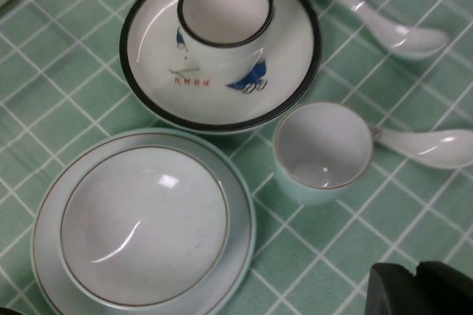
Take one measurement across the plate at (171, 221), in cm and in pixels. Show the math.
Actual size ≈ 18.2 cm
Edge pixels: (45, 297), (242, 179)
Size in the image = √((242 - 45)² + (297 - 179)²) = 230 px
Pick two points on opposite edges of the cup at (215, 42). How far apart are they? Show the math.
Actual size ≈ 6.4 cm
Edge pixels: (184, 42), (264, 42)
Size in the image = 264 - 184 = 80 px
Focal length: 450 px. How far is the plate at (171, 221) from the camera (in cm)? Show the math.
Depth = focal length · actual size / size in the image = 450 · 18.2 / 230 = 35.6 cm
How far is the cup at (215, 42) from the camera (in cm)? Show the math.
Depth = focal length · actual size / size in the image = 450 · 6.4 / 80 = 36.0 cm
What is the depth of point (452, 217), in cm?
38.8
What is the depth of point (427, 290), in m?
0.10
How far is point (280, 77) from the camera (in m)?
0.42
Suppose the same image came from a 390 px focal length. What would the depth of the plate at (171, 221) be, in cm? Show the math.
Depth = focal length · actual size / size in the image = 390 · 18.2 / 230 = 30.9 cm
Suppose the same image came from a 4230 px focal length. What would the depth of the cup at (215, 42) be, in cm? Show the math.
Depth = focal length · actual size / size in the image = 4230 · 6.4 / 80 = 338.4 cm
